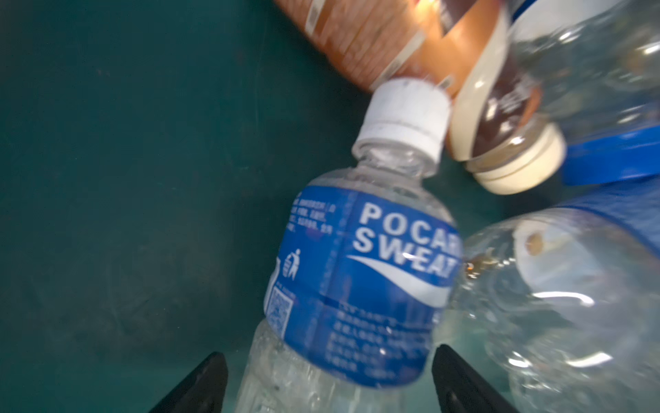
Operator: If I crop a thin strip at a time from the left side, which of the blue-labelled Pocari Sweat bottle seen at [360, 272] or the brown-labelled bottle seen at [500, 118] stays in the picture longer?
Robot: The brown-labelled bottle.
Operator: To set a cup down right next to the brown-labelled bottle seen at [500, 118], which side of the image should it go on, left or right?
Robot: Right.
